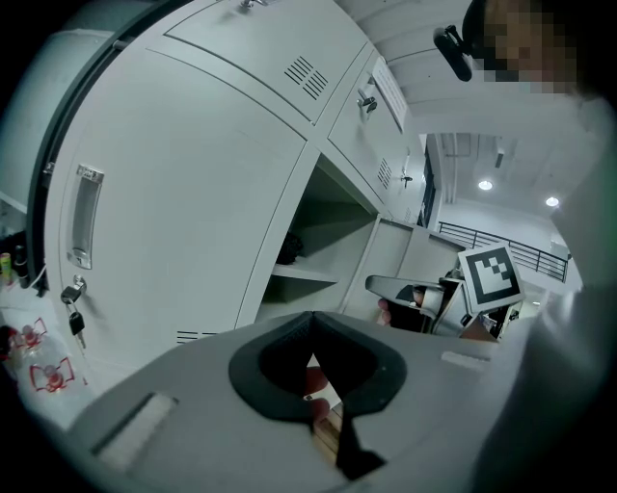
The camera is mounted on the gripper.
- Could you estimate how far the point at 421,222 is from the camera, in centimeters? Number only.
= 349.9
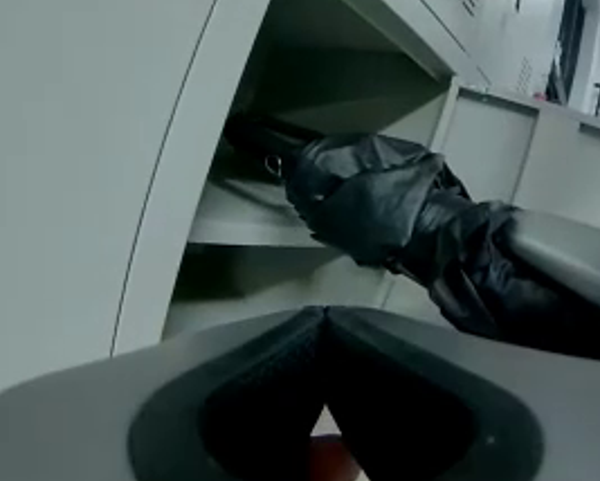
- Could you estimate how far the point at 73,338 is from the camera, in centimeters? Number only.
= 17.7
